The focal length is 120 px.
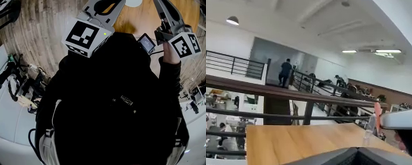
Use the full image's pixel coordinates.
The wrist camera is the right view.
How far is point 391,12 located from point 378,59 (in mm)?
4583

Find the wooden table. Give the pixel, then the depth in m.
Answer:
(295, 144), 0.676 m

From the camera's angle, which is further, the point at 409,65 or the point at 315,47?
the point at 315,47

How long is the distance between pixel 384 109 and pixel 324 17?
4187mm

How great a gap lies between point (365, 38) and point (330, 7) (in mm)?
2001

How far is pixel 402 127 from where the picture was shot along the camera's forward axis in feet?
0.357

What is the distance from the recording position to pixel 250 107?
19.629ft

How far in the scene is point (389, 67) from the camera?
443.0cm

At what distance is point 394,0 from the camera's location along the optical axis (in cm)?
106.5

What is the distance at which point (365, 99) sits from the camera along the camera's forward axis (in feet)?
6.090

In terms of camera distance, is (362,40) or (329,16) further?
(362,40)

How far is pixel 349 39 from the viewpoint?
5.270m

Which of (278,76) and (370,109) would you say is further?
(278,76)

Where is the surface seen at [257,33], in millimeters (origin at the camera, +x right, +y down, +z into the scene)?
(-2346, -2105, 5305)

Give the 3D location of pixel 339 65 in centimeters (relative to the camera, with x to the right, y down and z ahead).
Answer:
(161.0, -96.2, 635.1)

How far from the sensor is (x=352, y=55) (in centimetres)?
642.3

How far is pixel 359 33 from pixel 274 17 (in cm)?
379.9

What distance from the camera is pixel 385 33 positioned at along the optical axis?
3365 millimetres
